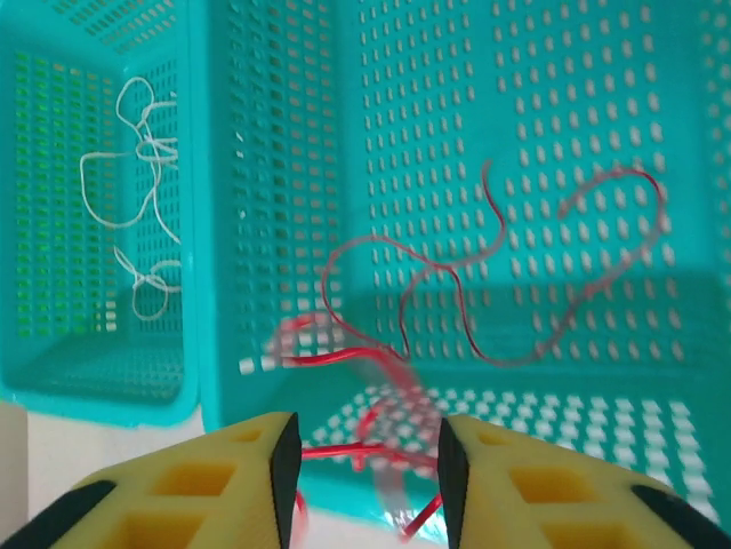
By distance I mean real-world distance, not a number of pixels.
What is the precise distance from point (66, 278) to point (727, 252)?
1.553 ft

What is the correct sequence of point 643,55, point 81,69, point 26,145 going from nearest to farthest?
point 643,55 < point 26,145 < point 81,69

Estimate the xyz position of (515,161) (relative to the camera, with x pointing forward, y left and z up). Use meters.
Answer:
(0.250, -0.085, 0.063)

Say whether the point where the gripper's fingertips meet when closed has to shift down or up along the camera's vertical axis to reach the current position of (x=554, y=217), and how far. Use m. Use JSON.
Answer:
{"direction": "up", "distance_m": 0.064}

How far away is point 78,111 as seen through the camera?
1.375 feet

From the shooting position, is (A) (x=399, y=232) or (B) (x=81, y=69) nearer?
(A) (x=399, y=232)

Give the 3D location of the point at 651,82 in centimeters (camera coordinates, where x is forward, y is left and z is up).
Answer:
(21.6, -14.0, 9.3)

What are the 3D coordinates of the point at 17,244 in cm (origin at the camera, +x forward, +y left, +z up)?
(37.8, 29.4, 2.6)

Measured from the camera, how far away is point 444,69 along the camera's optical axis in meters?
0.273

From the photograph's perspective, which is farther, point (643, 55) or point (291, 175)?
point (291, 175)

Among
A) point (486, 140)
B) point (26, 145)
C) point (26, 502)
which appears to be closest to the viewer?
point (486, 140)

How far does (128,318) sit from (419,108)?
1.102ft

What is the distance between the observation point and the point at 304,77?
0.284 meters

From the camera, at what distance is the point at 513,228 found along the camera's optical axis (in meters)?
0.250

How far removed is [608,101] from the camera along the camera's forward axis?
0.226 meters

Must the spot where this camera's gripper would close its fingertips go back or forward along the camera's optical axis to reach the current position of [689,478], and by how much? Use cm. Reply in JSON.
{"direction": "forward", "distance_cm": 6.2}

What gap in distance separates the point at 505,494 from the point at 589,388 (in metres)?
0.186

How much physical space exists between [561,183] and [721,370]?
0.369 ft

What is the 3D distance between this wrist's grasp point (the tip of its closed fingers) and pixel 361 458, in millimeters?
114

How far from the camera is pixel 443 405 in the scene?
0.240m

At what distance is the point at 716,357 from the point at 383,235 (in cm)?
18.3

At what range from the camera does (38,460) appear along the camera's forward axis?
0.534 m

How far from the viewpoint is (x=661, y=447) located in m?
0.174

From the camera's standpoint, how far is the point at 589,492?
0.207 feet

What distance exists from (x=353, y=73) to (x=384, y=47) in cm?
2.6

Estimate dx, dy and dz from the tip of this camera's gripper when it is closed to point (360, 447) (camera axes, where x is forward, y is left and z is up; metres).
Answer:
(0.110, 0.003, -0.045)

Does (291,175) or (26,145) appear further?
(26,145)
